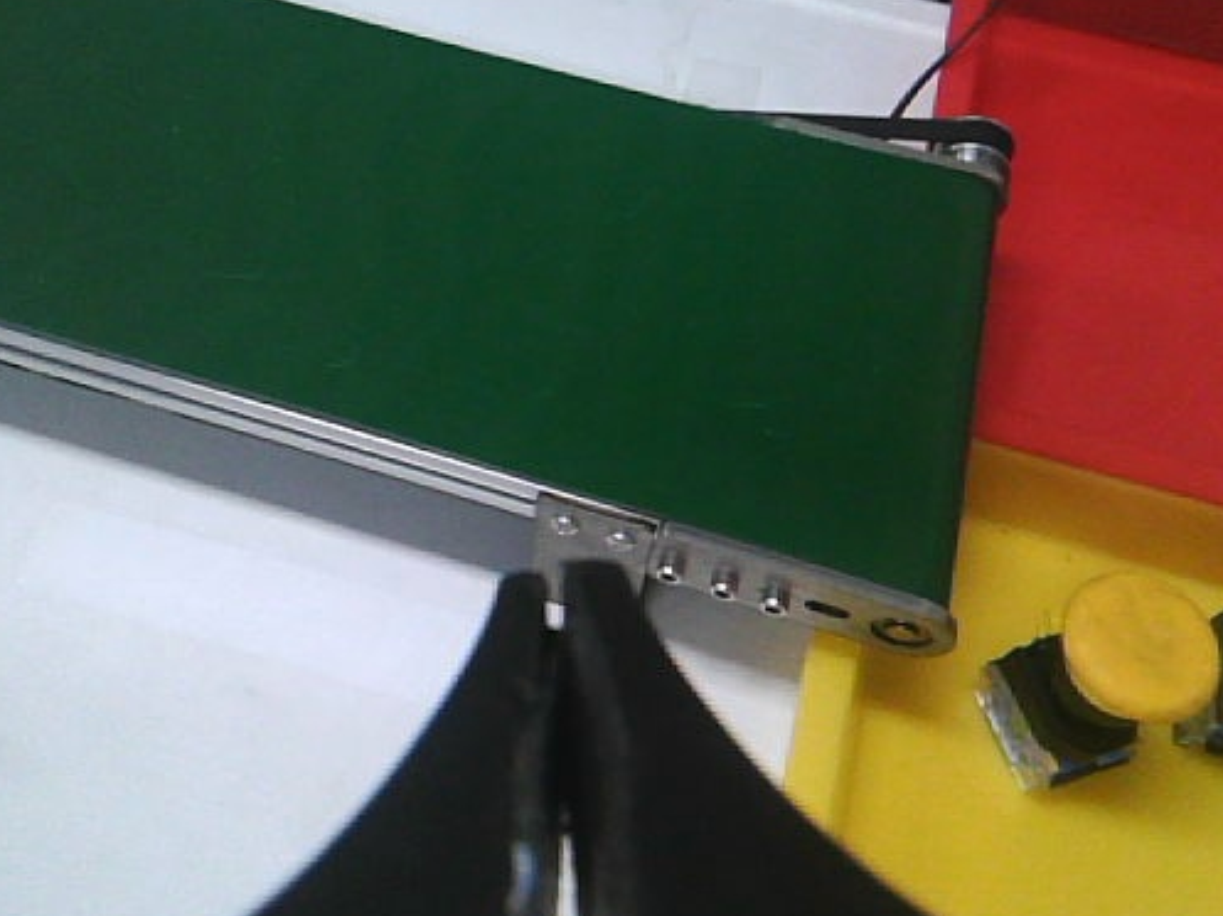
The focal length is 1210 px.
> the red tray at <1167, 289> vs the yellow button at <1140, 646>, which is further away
the red tray
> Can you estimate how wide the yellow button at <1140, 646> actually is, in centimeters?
approximately 4 cm
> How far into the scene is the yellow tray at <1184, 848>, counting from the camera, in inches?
approximately 14 in
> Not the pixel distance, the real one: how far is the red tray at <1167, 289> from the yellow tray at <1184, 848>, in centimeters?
approximately 20 cm
